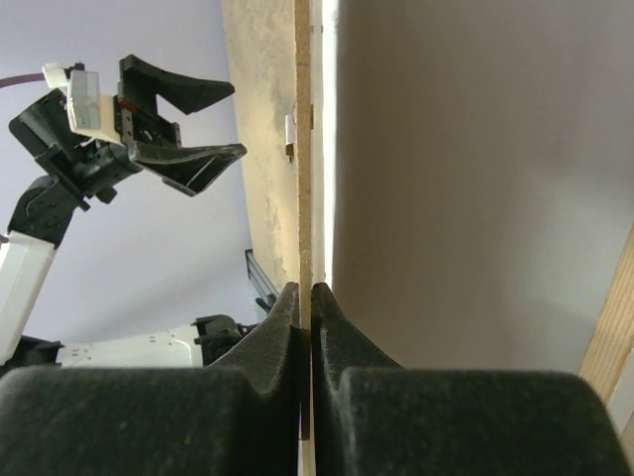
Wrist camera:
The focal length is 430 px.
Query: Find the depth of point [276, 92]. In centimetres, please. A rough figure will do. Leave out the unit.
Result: 55
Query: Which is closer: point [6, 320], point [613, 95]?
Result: point [613, 95]
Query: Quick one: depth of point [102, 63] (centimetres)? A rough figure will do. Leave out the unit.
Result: 74
